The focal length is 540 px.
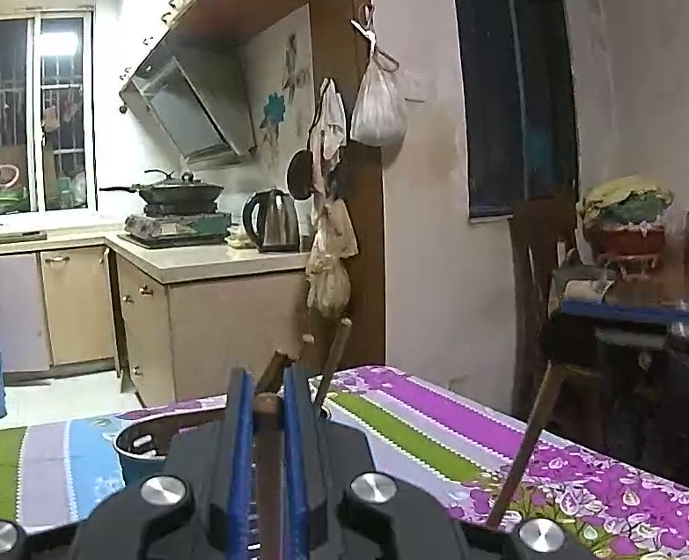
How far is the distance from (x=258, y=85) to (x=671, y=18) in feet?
5.988

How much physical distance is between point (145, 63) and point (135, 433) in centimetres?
235.9

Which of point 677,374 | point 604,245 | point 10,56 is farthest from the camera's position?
point 10,56

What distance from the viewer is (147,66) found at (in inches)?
90.10

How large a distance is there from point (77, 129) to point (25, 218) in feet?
2.190

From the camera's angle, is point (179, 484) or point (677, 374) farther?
point (677, 374)

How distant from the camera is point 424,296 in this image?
5.456ft

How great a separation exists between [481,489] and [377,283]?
1.094 m

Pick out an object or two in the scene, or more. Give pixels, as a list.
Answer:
- brown chopstick (268, 553)

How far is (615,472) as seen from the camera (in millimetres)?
497

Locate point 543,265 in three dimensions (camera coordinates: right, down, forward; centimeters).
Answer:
(73.4, -4.7, 189.8)

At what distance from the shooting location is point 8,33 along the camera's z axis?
265.1 cm

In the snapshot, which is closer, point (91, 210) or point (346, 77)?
point (346, 77)

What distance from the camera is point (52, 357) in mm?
2650

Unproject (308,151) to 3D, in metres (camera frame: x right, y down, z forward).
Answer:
(-0.102, -0.377, 1.556)

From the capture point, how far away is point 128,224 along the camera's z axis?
2.453m

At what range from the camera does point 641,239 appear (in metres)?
1.877

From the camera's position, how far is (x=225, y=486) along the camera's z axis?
7.9 cm
